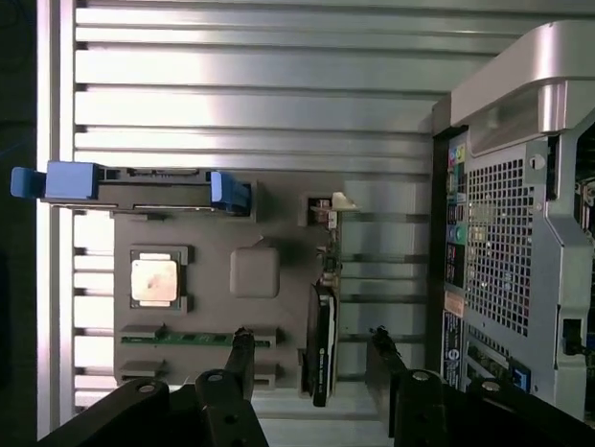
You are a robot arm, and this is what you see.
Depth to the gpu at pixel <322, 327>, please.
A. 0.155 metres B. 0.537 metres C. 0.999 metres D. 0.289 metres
D
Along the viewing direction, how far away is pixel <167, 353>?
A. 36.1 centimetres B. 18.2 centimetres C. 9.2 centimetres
A
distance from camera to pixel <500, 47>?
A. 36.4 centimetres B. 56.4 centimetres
A
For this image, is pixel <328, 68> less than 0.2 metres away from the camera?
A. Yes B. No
B
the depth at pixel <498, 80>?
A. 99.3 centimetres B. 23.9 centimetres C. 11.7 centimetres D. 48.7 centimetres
B
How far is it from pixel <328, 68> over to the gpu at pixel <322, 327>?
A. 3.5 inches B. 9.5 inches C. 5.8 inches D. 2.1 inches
B
